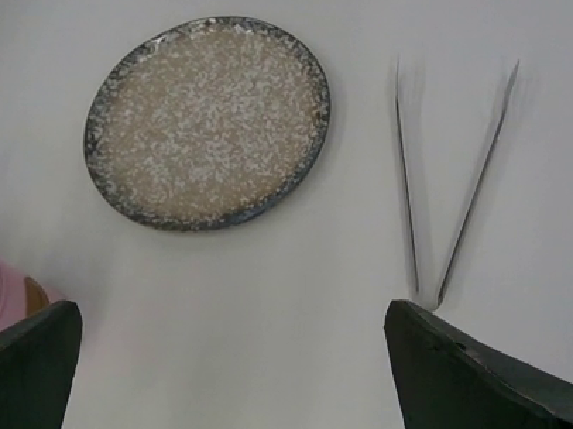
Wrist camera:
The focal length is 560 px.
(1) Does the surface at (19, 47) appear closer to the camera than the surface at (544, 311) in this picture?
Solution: nope
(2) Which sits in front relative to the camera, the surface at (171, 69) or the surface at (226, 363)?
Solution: the surface at (226, 363)
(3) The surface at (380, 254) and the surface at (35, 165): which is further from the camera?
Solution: the surface at (35, 165)
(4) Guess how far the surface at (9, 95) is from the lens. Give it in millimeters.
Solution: 674 mm
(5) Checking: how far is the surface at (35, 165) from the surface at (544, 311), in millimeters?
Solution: 550 mm
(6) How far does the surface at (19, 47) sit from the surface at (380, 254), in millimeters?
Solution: 539 mm
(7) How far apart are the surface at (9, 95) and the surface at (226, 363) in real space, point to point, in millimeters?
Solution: 445 mm
